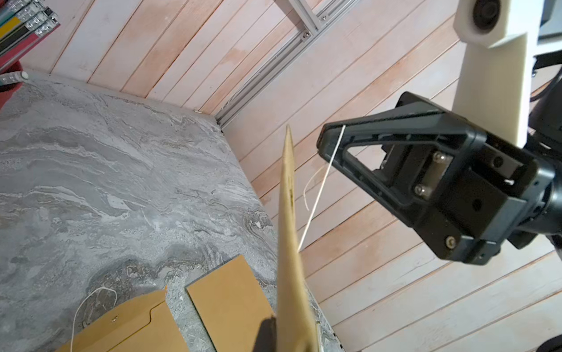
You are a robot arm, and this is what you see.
Give me the range from the camera to the spot at pixel (313, 118). Use centimetres. Number only.
Answer: 84.0
42 centimetres: is the spot at pixel (330, 147) farther than that from the camera? (yes/no)
Answer: no
Can you estimate how far the spot at pixel (391, 255) is from the spot at pixel (313, 118) (centimetres)? Number only.
Answer: 39.7
the spot at pixel (391, 39) vs the spot at pixel (538, 124), which is further away
Answer: spot at pixel (391, 39)
In three-dimensional space, how far apart are the spot at pixel (211, 36) and the spot at pixel (391, 39) (centimetres)? Number only.
Answer: 45.3
